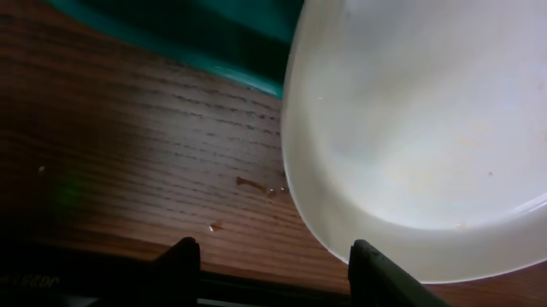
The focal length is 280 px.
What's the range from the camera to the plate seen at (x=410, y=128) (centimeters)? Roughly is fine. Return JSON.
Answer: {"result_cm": 13}
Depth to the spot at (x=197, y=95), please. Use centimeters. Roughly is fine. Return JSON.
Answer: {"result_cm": 11}
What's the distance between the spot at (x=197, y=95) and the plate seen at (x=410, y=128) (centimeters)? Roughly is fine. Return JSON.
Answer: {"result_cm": 10}
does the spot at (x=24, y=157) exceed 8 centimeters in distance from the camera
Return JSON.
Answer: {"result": true}
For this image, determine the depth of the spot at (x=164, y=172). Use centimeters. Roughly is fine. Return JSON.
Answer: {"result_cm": 14}
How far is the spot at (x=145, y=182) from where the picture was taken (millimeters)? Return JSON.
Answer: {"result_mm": 139}
